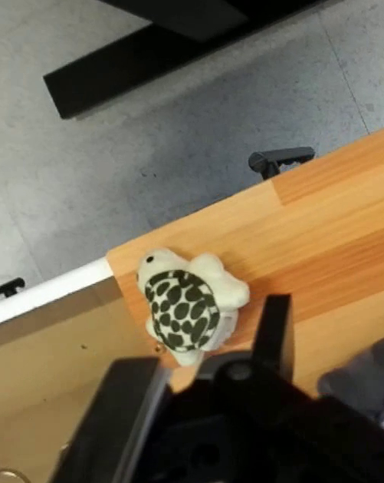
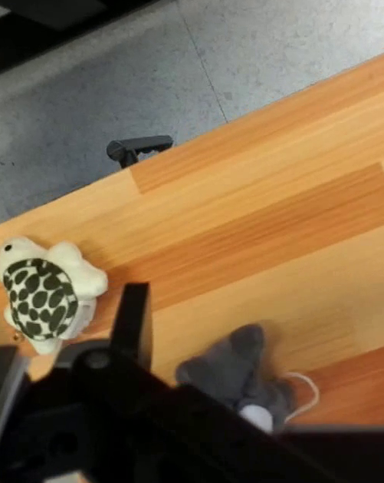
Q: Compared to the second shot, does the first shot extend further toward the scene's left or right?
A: Left.
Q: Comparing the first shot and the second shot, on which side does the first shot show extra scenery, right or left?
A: Left.
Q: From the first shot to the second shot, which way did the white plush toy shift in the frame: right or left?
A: Left.
